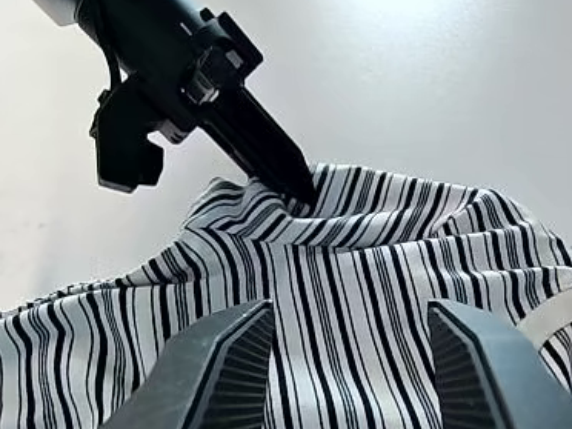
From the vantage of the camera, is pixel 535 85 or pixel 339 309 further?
pixel 535 85

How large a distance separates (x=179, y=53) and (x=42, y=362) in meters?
0.158

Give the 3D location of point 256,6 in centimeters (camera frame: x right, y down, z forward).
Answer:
(-2.2, -16.9, 42.5)

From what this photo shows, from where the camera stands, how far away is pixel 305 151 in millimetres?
305

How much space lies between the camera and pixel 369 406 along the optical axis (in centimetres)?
19.3

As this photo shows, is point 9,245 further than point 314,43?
No

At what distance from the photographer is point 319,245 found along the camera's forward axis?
0.825ft

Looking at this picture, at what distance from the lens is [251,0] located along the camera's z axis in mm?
433

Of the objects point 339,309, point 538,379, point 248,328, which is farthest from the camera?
point 339,309

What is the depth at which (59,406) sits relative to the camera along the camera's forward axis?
217 mm

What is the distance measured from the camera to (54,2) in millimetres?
240

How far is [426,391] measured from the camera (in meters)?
0.193

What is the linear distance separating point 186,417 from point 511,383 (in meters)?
0.045

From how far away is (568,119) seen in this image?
298 millimetres

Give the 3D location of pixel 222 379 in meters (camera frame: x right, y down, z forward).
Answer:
(-0.010, 0.025, 0.069)

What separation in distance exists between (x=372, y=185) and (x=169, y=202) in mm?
120

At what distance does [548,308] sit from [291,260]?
5.23 inches

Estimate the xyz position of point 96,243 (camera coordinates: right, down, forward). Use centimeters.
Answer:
(-10.4, 1.8, 28.0)

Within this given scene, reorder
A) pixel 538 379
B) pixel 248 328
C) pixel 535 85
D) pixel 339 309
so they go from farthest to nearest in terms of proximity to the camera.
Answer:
pixel 535 85, pixel 339 309, pixel 248 328, pixel 538 379

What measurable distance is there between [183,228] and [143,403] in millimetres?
207

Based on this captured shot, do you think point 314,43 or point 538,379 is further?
point 314,43

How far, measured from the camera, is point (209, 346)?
0.075m

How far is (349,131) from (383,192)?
0.062m
